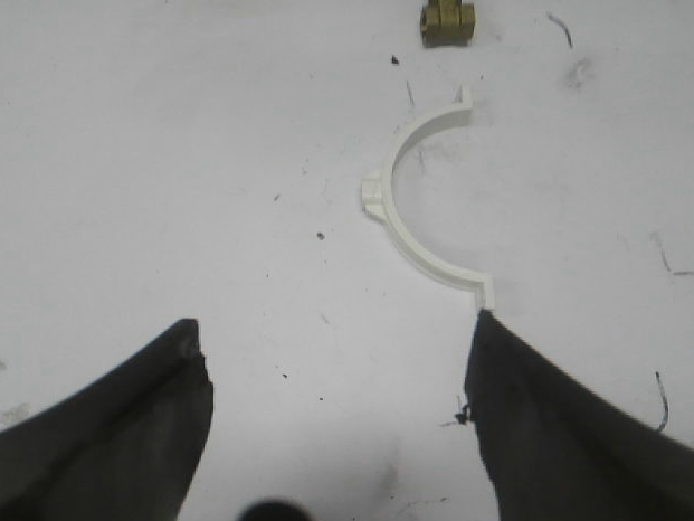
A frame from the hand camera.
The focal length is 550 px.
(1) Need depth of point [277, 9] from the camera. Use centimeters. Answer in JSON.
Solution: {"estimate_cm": 39.2}
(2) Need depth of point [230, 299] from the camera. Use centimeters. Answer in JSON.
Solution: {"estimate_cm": 31.9}
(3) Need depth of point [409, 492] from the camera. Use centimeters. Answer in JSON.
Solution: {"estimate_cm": 28.9}
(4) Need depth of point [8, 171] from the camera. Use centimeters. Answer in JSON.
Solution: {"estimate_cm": 34.1}
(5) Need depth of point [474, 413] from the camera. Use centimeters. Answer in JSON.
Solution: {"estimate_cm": 12.1}
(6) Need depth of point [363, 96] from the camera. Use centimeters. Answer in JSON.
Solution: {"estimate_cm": 36.8}
